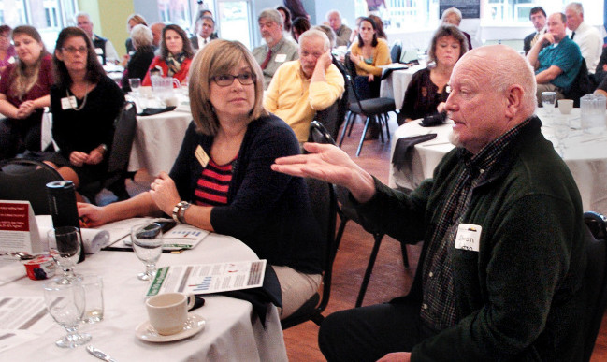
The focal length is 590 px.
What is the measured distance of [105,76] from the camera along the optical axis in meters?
3.95

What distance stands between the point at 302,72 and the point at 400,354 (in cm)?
315

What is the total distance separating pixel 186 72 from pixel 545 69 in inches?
145

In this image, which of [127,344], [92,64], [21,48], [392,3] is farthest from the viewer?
[392,3]

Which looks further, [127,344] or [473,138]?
[473,138]

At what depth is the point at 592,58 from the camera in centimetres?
726

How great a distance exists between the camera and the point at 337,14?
10805mm

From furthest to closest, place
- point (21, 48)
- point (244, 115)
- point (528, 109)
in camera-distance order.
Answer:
point (21, 48)
point (244, 115)
point (528, 109)

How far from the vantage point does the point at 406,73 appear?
634cm

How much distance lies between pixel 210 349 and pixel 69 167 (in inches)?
114

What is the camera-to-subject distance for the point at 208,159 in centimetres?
217

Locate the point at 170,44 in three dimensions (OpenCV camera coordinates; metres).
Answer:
(-1.29, -1.32, 5.72)

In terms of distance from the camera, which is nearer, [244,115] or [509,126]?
[509,126]

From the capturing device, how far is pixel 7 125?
476 cm

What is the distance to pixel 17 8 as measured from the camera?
9.54m

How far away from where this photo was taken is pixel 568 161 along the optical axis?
260cm

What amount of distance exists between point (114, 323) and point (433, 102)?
10.5 ft

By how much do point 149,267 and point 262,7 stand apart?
11677mm

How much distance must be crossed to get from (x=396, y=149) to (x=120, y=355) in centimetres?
223

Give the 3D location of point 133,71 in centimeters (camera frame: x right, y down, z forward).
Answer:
(-187, -120, 646)

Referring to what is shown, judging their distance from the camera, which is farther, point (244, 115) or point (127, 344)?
point (244, 115)

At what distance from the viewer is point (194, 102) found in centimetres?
221

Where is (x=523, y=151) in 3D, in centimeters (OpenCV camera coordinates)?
(53, -7, 142)
